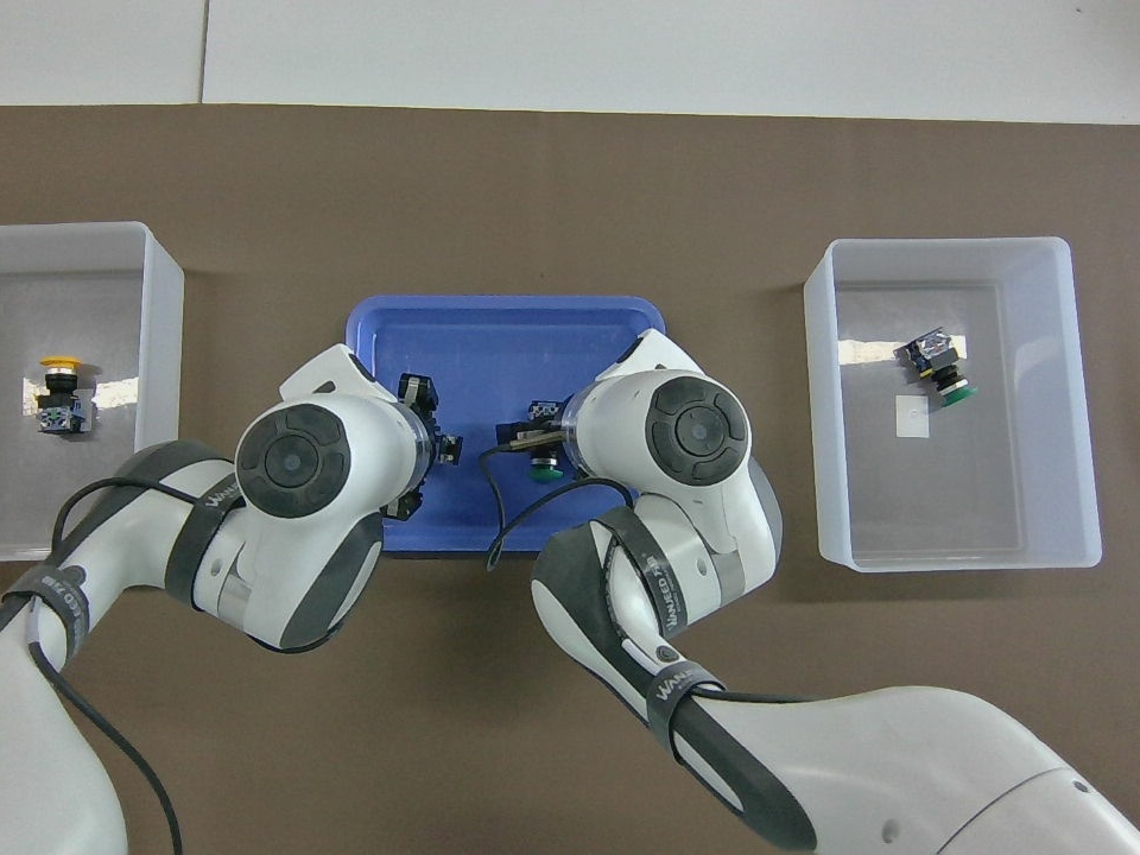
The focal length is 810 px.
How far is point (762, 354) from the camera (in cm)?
89.3
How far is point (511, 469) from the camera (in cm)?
87.3
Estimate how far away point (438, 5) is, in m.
0.96
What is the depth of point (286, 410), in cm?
50.8
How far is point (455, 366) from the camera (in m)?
0.89
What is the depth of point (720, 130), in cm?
92.8
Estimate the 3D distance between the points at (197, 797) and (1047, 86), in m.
1.21
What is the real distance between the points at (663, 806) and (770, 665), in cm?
18.1
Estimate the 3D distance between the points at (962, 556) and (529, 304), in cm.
53.0
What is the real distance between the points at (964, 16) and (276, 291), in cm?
86.5
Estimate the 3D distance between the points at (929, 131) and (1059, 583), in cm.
51.9
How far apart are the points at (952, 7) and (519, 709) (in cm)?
94.7
